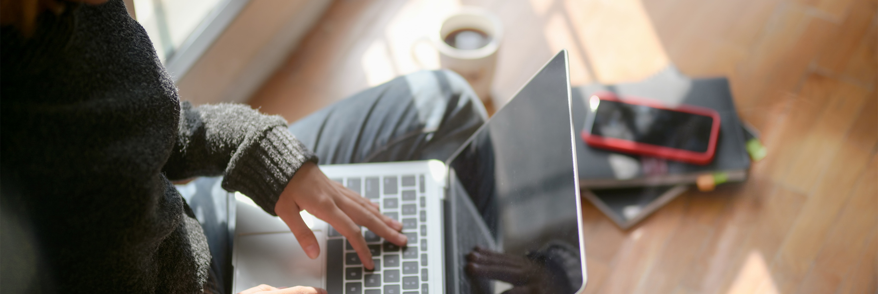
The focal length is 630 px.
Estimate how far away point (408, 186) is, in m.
0.532
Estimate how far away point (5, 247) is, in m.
0.358
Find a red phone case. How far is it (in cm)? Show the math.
Pixel: (657, 148)
Opposite edges: (583, 131), (716, 138)
Size in pixels = sqrt((716 - 583)^2 + (138 - 131)^2) = 133 px
Real size: about 14.7 cm
Depth = focal length * real size / size in pixels = 630 * 14.7 / 133 = 69.6 cm
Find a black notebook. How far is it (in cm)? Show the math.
Pixel: (651, 174)
Opposite edges: (583, 190), (734, 105)
Size in pixels = sqrt((734 - 583)^2 + (190 - 105)^2) = 173 px
Real size: about 19.2 cm
Depth = focal length * real size / size in pixels = 630 * 19.2 / 173 = 69.9 cm
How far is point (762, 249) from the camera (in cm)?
68.3
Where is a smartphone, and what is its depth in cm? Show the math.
Pixel: (651, 127)
Opposite edges: (586, 119), (716, 138)
Size in pixels = sqrt((716 - 586)^2 + (138 - 119)^2) = 131 px
Real size: about 14.8 cm
Depth = focal length * real size / size in pixels = 630 * 14.8 / 131 = 71.2 cm
